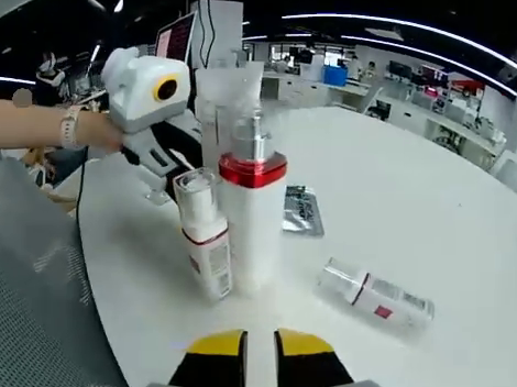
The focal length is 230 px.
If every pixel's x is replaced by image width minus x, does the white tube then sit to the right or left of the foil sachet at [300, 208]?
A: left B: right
B
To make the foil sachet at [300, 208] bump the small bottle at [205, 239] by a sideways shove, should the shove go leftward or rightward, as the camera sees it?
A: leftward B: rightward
A
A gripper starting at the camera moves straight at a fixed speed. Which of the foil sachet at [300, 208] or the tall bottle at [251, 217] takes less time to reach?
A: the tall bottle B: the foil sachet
A
